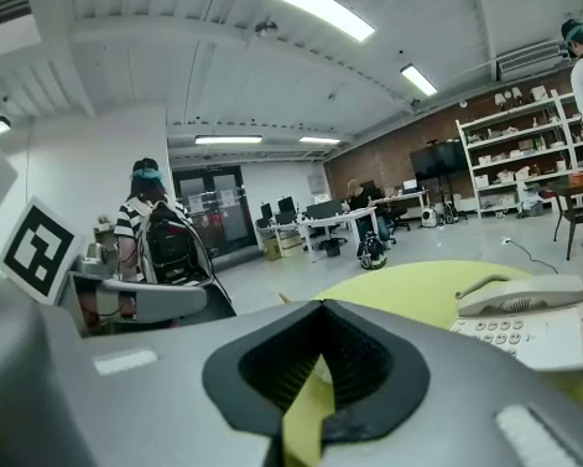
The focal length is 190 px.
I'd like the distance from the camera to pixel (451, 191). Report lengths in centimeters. The depth is 283.5cm.
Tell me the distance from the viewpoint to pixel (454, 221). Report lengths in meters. Somewhere near 2.657m.
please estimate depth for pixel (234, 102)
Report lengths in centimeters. Somewhere near 245.0cm.
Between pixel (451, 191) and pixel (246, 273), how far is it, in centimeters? Estimated: 440.2cm.
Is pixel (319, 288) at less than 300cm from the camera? yes
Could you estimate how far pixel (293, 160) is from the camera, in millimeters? I'd estimate 5418mm.
